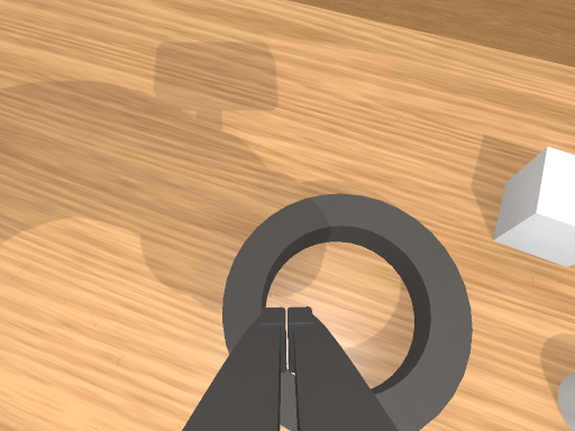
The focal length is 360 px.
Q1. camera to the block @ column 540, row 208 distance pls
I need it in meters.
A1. 0.162 m

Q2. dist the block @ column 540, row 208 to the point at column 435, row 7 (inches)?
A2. 57.9 in

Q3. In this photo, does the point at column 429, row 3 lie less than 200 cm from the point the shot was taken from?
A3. yes

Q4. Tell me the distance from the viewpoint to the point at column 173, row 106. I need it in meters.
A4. 0.238 m

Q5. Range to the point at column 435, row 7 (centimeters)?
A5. 133.2 cm

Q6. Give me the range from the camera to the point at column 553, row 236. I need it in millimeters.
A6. 171 mm

